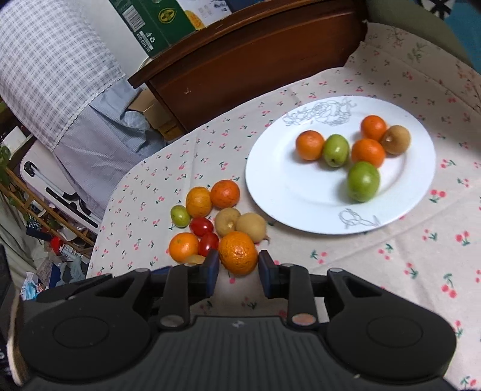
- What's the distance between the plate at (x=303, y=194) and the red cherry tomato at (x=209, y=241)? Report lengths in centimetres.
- 10.0 centimetres
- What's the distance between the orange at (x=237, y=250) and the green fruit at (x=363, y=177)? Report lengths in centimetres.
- 11.1 centimetres
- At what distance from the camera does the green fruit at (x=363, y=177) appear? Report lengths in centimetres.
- 15.5 centimetres
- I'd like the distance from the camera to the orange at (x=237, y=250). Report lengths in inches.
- 5.7 inches
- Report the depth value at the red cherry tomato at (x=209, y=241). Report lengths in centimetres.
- 21.5 centimetres
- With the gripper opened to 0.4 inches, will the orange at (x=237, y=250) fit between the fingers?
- no
